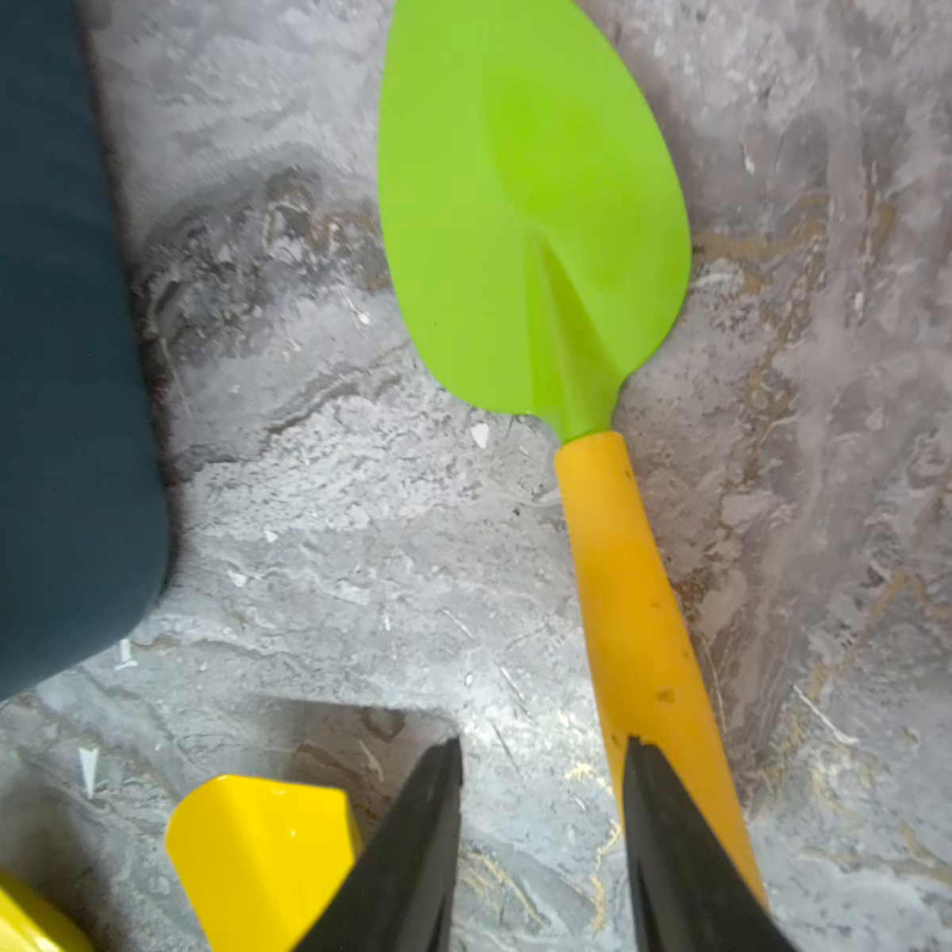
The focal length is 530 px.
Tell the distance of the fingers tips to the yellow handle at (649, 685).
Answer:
25 millimetres
